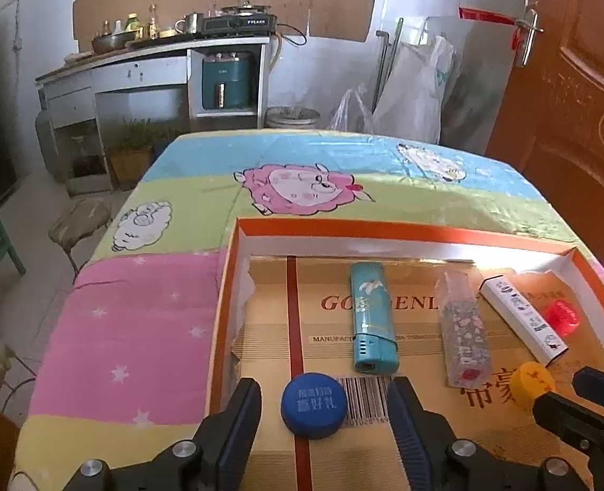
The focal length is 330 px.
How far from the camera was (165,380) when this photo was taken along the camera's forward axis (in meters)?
0.151

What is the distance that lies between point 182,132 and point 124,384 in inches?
64.28

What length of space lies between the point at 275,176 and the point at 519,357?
0.272 meters

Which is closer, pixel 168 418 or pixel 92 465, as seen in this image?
pixel 92 465

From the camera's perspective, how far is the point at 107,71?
1.162m

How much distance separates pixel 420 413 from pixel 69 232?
1128mm

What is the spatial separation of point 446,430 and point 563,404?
8.5 centimetres

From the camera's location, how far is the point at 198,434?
7.8 cm

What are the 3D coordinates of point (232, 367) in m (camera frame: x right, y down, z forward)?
(-0.036, 0.061, 0.154)

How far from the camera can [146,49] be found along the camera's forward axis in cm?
111.9

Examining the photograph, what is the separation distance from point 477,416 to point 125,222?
30.1cm

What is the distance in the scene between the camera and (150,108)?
1583 millimetres

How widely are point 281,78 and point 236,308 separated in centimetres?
179.8

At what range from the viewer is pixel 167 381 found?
0.150 metres

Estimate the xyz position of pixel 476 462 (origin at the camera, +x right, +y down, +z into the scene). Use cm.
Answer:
(4.3, 5.2, 5.8)

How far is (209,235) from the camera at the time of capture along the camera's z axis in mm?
249

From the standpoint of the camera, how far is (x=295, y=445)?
0.125 m

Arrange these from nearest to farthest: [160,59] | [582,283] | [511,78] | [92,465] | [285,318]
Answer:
[92,465]
[285,318]
[582,283]
[511,78]
[160,59]

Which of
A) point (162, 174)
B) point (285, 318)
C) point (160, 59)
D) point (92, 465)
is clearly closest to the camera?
point (92, 465)

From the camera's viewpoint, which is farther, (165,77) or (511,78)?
(165,77)

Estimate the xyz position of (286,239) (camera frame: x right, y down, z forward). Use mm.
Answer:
(-10, -4, 219)

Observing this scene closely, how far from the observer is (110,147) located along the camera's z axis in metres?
1.490

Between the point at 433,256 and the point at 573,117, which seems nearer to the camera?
the point at 433,256
